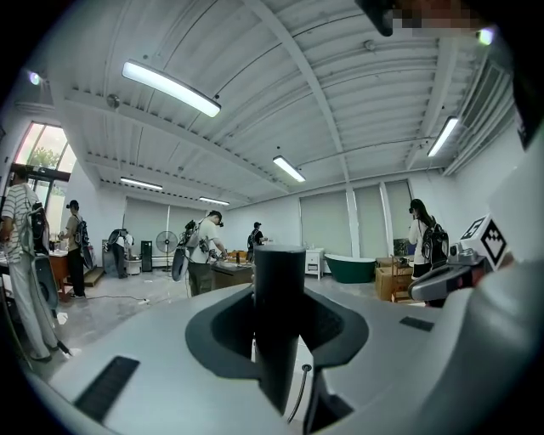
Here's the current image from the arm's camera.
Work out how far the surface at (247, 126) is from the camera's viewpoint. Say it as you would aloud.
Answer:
one hundred eighty-three centimetres
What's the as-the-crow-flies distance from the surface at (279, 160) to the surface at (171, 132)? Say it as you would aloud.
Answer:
one hundred ninety-one centimetres
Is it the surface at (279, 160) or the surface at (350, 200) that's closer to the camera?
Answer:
the surface at (279, 160)
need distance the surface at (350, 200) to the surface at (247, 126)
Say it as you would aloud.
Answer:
three hundred thirty-nine centimetres
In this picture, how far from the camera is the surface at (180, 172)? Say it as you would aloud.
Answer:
three hundred five centimetres
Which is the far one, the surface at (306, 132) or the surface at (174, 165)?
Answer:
the surface at (174, 165)
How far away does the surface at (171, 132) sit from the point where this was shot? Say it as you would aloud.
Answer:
one hundred forty-seven centimetres
